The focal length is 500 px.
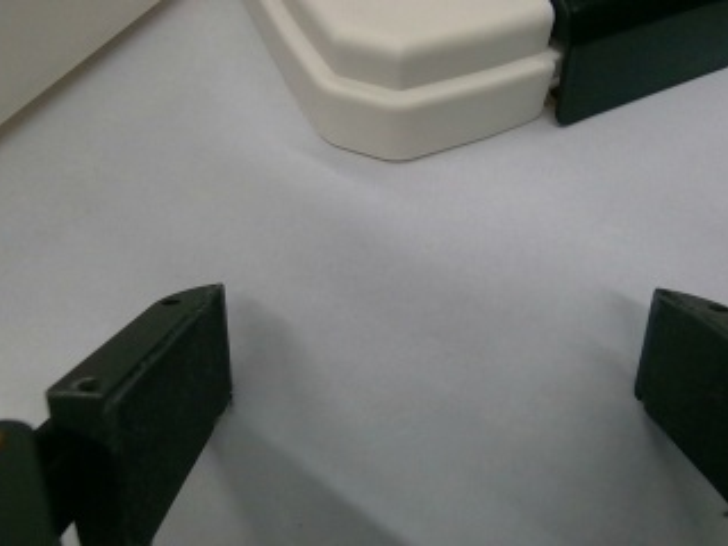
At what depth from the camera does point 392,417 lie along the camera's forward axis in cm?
9.8

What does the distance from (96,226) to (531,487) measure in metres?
0.11

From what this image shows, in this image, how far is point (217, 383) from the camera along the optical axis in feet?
0.27

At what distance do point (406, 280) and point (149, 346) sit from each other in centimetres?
5.9

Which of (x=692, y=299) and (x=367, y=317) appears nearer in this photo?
(x=692, y=299)

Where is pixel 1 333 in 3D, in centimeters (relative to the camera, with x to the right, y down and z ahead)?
(-8.0, 1.3, 11.1)

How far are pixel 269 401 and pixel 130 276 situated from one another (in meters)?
0.04

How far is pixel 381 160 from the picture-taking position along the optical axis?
127 millimetres

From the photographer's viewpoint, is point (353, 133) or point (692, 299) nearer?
point (692, 299)

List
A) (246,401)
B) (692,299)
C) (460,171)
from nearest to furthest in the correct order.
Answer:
1. (692,299)
2. (246,401)
3. (460,171)

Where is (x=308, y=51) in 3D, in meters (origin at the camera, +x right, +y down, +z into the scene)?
(-0.014, -0.055, 0.122)

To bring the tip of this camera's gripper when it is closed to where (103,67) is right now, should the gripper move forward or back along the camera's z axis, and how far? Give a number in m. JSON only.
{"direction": "forward", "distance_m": 0.036}

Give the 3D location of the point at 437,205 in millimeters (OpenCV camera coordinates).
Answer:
(18, -16, 120)

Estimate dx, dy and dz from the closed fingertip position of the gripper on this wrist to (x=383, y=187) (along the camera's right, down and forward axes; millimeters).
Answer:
(-8, -30, 11)

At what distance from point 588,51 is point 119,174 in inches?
4.76

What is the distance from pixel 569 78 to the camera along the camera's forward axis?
4.71 inches

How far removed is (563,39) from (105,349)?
0.377ft

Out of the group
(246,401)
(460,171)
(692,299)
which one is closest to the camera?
(692,299)

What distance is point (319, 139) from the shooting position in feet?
0.43

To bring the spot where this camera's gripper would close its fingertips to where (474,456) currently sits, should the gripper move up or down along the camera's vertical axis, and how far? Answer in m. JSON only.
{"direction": "down", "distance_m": 0.027}

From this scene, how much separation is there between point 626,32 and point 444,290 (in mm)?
77

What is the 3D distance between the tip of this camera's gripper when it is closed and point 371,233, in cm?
2.2

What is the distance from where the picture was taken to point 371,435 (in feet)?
0.32

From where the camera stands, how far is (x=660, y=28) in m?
0.12

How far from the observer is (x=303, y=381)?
0.336 ft

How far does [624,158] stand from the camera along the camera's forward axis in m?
0.12

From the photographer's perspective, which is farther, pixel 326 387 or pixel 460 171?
pixel 460 171
